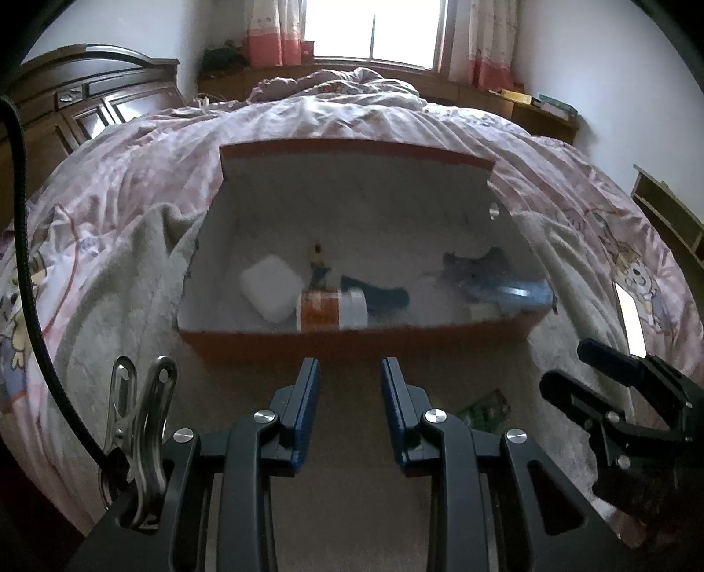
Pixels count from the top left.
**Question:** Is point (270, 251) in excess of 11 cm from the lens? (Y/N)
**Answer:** Y

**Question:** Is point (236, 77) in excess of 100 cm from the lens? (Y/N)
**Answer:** Y

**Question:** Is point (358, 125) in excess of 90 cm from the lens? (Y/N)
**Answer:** N

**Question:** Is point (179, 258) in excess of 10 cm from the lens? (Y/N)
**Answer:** Y

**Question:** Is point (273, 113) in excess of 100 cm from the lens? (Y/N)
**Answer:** N

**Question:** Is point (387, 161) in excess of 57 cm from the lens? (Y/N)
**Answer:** N

